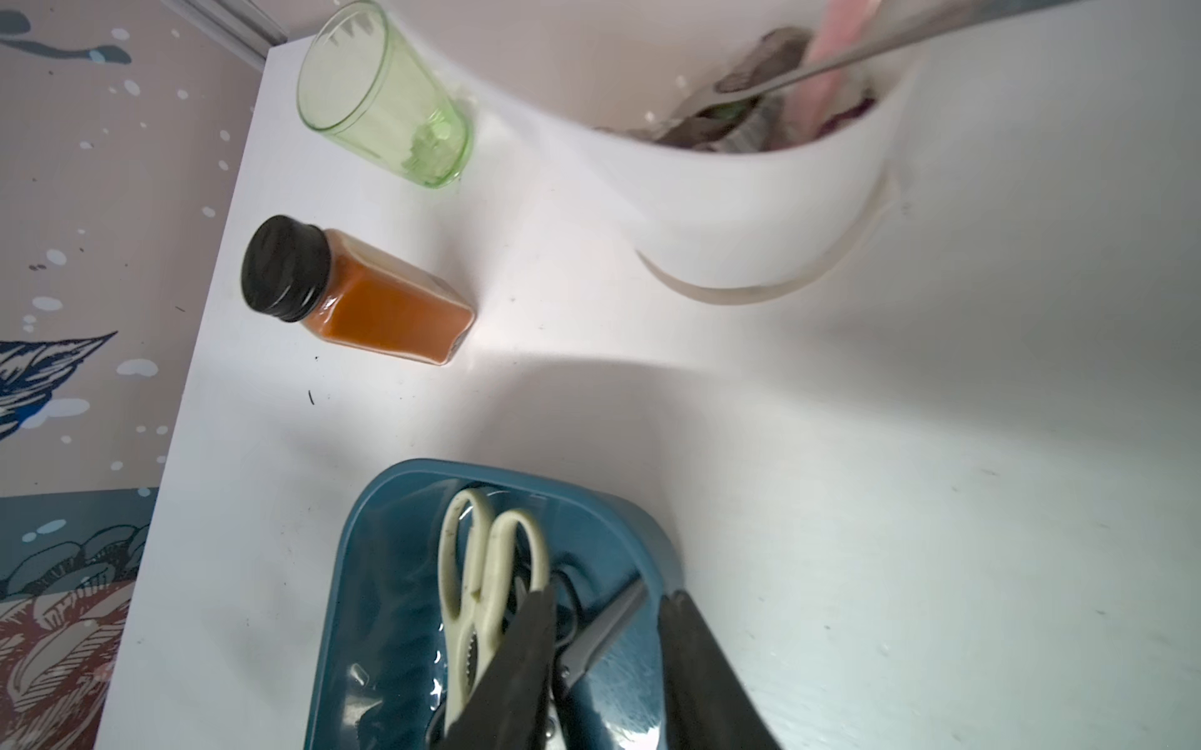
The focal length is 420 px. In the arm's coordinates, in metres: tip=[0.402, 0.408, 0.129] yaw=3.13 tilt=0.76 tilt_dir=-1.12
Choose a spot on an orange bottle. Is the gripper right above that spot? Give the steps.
Orange bottle: pixel (319, 277)
Going straight down, the gripper lands at: (658, 565)
Error right in the image ≈ -0.139 m
Error up in the image ≈ 0.102 m
Image right, in the arm's axes = (cos(yaw), sin(yaw)) = (cos(3.13), sin(3.13)) = (-1.000, 0.012)
Image up, in the arm's axes = (-sin(yaw), cos(yaw)) = (-0.012, -1.000)
Move = error right × image right + error up × image up = -0.139 × (-1.000, 0.012) + 0.102 × (-0.012, -1.000) = (0.138, -0.104) m
Goal = tip + move = (0.402, 0.408) + (0.138, -0.104) = (0.540, 0.304) m
Distance to move = √(0.138² + (-0.104)²) = 0.173 m
Lined up (within 0.02 m)? 0.173 ≥ 0.02, so no
